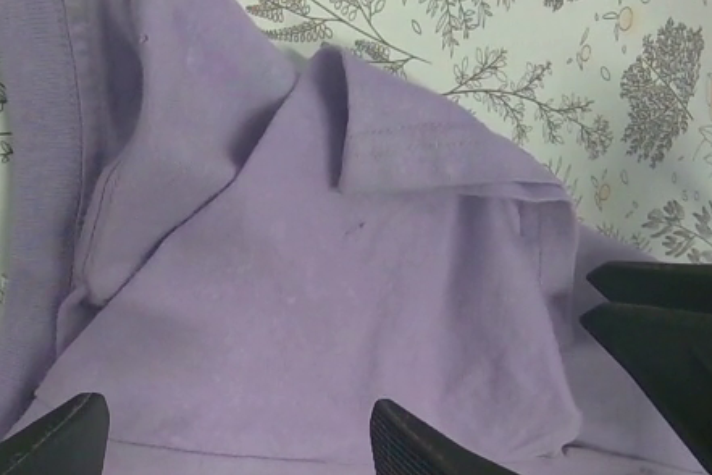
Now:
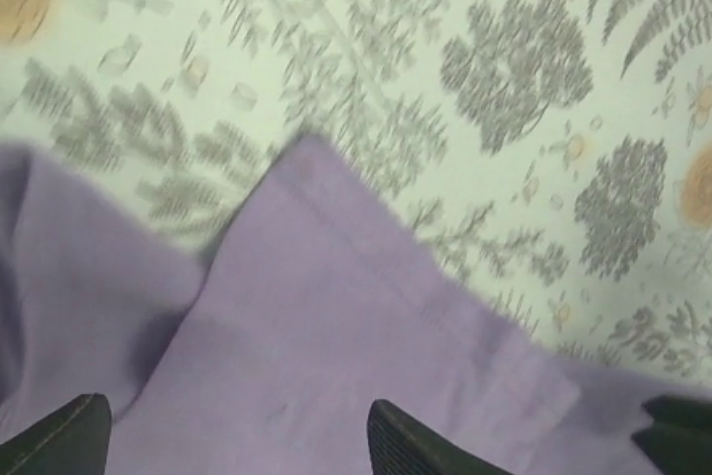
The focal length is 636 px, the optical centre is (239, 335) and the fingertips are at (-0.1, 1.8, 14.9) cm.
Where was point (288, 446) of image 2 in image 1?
[362, 266]
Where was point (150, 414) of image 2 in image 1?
[242, 201]
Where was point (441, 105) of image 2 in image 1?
out of view
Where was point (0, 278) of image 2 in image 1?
[109, 42]
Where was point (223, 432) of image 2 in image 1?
[305, 240]
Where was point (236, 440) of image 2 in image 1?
[315, 252]
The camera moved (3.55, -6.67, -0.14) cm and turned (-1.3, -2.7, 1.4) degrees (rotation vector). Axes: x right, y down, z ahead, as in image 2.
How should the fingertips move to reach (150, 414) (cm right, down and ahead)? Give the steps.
Match in image 1: (242, 201)
Lens distortion: small
Corrected for the turn = (242, 201) rotated by (1.3, 2.7, -1.4) degrees = (269, 185)
Parallax in y = 185 - 414 = -229 px
Pixels from centre = 185 - 335 = -150 px
Depth = (focal length * move down - pixels from centre * move ahead) / parallax = (636 * (-6.67) - (-150) * (-0.14)) / (-229) = (-4242.12 - 21) / (-229) = -4263.12 / (-229) = 18.6 cm
Right of the camera = (x - centre x) * depth / focal length = (150 - 239) * 18.6 / 636 = -2.6 cm
Down from the camera = (y - centre y) * depth / focal length = (414 - 335) * 18.6 / 636 = 2.3 cm
Offset = (right, down, depth) - fingertips = (-2.6, 2.3, 18.6) - (-0.1, 1.8, 14.9) = (-2.5, 0.5, 3.7) cm
Between the fingers? no
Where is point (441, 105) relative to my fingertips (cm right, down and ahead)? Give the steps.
Match in image 1: out of view, so can't triangulate
Depth by eye ~ 22.0 cm
Right of the camera = (x - centre x) * depth / focal length = (441 - 239) * 22.0 / 636 = 7.0 cm
Down from the camera = (y - centre y) * depth / focal length = (105 - 335) * 22.0 / 636 = -8.0 cm
Offset = (right, down, depth) - fingertips = (7.0, -8.0, 22.0) - (-0.1, 1.8, 14.9) = (7.1, -9.8, 7.1) cm
Between the fingers? no
